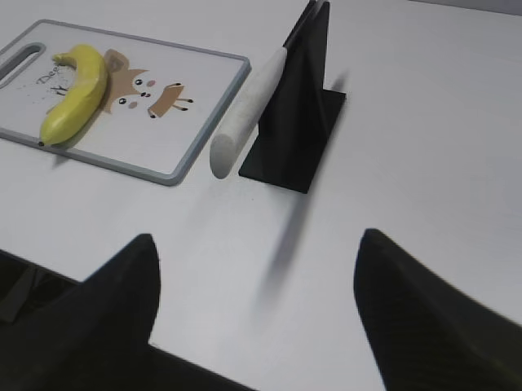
The true width of the knife handle at <245, 114> is 0.022 metres.
The distance between the lens and the knife handle at <245, 114> is 0.275 metres.
The 3D distance between the stand at <297, 123> and the knife handle at <245, 114> comes to 0.143 metres.
